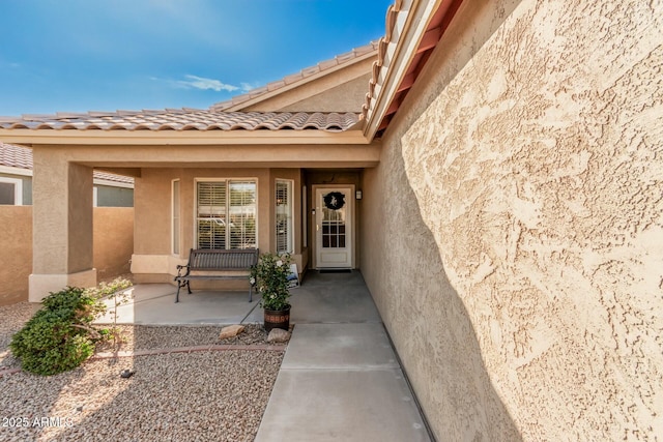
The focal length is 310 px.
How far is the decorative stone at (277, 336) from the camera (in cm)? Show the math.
Endpoints: (267, 336), (290, 335)
Real size: about 38.6 cm
Size in the image = sqrt((290 - 267)^2 + (336 - 335)^2) = 23 px
Depth = focal length * real size / size in the image = 310 * 38.6 / 23 = 520.3 cm
